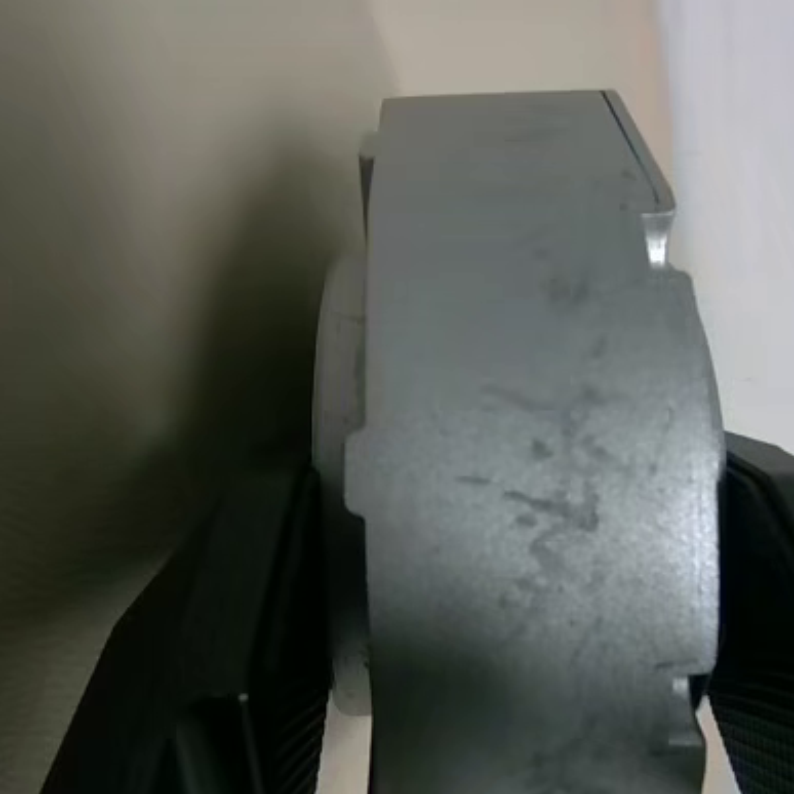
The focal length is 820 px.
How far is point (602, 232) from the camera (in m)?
0.078
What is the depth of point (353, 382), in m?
0.078
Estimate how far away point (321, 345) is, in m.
0.083
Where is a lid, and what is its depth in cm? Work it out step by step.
Position in the image: (530, 503)
Endpoints: (345, 480), (719, 480)
Apparent size = 719 - 345 = 374 px
Actual size: about 3.2 cm
Distance = focal length * actual size / apparent size = 820 * 3.2 / 374 = 7.0 cm
